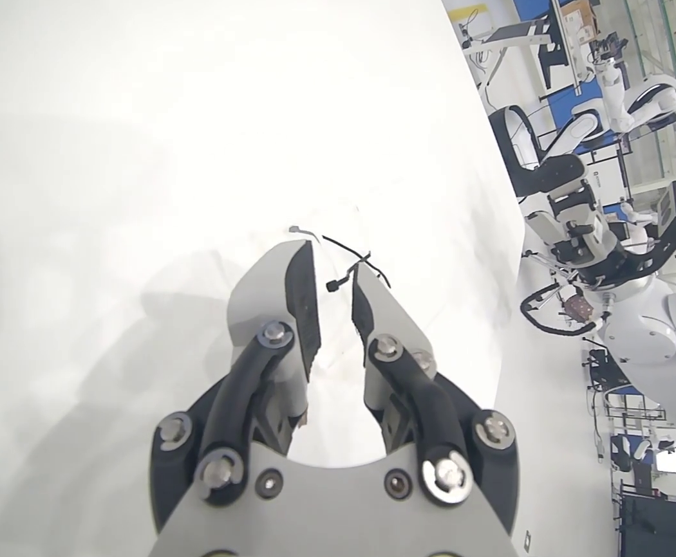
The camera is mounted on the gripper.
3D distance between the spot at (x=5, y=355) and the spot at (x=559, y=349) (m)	4.75
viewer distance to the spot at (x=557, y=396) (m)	3.60
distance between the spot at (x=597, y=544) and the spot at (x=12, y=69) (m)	7.43
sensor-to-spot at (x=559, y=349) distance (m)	3.79
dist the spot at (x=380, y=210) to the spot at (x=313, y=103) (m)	0.09
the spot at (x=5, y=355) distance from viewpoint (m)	0.09
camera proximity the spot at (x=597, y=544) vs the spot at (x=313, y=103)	spot at (x=313, y=103)
